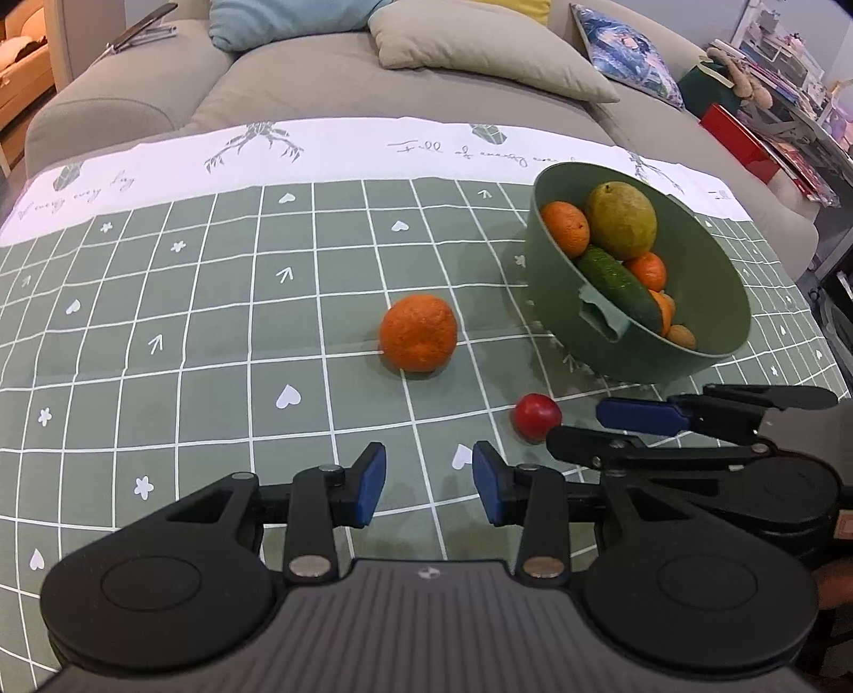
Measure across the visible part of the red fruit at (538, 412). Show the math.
Actual span ~ 2.8 cm
Edges: (519, 432), (552, 399)
Span in pixels = sqrt((552 - 519)**2 + (432 - 399)**2) = 47 px
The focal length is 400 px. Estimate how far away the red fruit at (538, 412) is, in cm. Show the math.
Depth = focal length * actual span / span in pixels = 400 * 2.8 / 47 = 23.8 cm
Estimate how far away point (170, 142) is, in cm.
36.3
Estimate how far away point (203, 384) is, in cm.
21.7
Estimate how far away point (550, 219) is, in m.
0.27
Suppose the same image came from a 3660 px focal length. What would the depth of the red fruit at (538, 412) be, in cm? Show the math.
Depth = focal length * actual span / span in pixels = 3660 * 2.8 / 47 = 218.0 cm
